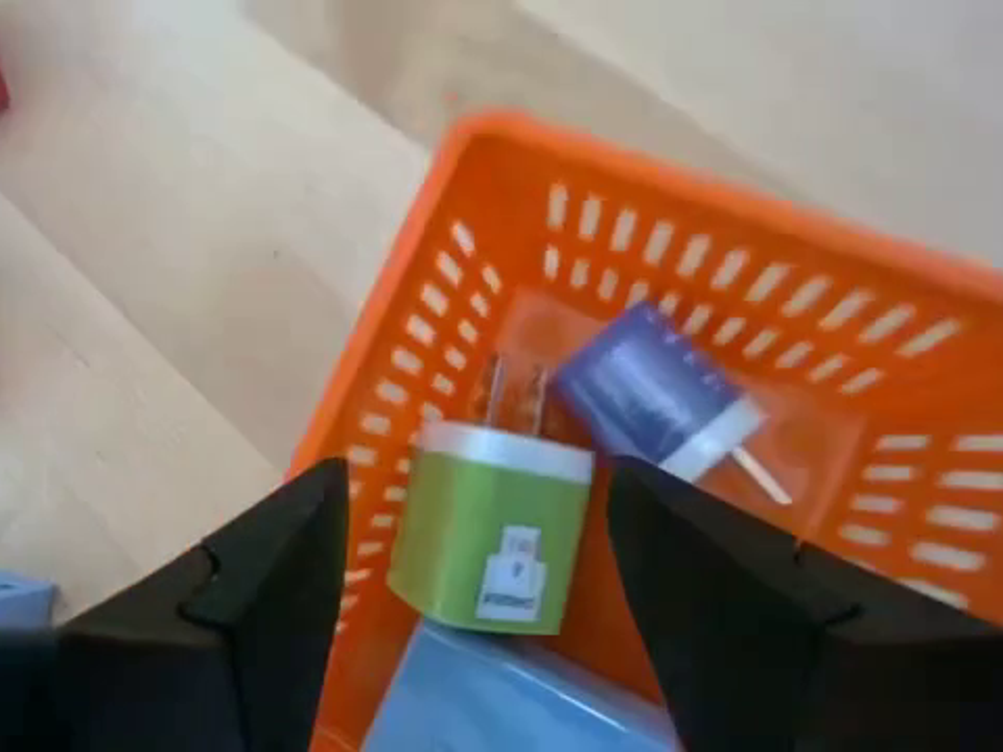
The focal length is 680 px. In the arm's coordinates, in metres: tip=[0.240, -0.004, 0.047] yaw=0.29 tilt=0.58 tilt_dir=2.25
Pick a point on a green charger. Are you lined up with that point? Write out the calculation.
Green charger: at (492, 531)
Where the gripper would land: (500, 489)
Offset right in the picture: about -0.002 m
Offset up in the picture: about -0.008 m
Picture right, in the arm's axes = (cos(yaw), sin(yaw)) = (cos(0.29), sin(0.29)) = (0.958, 0.286)
Picture up, in the arm's axes = (-sin(yaw), cos(yaw)) = (-0.286, 0.958)
Move = offset right * picture right + offset up * picture up = -0.002 * (0.958, 0.286) + (-0.008) * (-0.286, 0.958) = (0.000, -0.008) m
Goal = tip + move = (0.240, -0.004) + (0.000, -0.008) = (0.240, -0.012) m
Length of the move = sqrt(0.000^2 + (-0.008)^2) = 0.008 m
Lined up (within 0.02 m)? 0.008 < 0.02, so yes
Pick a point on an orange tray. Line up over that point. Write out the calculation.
Orange tray: at (845, 356)
Where the gripper would land: (500, 489)
Offset right in the picture: about 0.067 m
Offset up in the picture: about 0.027 m
Picture right, in the arm's axes = (cos(yaw), sin(yaw)) = (cos(0.29), sin(0.29)) = (0.958, 0.286)
Picture up, in the arm's axes = (-sin(yaw), cos(yaw)) = (-0.286, 0.958)
Move = offset right * picture right + offset up * picture up = 0.067 * (0.958, 0.286) + 0.027 * (-0.286, 0.958) = (0.056, 0.045) m
Goal = tip + move = (0.240, -0.004) + (0.056, 0.045) = (0.296, 0.041) m
Length of the move = sqrt(0.056^2 + 0.045^2) = 0.072 m
Lined up before the move (within 0.02 m)? 0.072 >= 0.02, so no
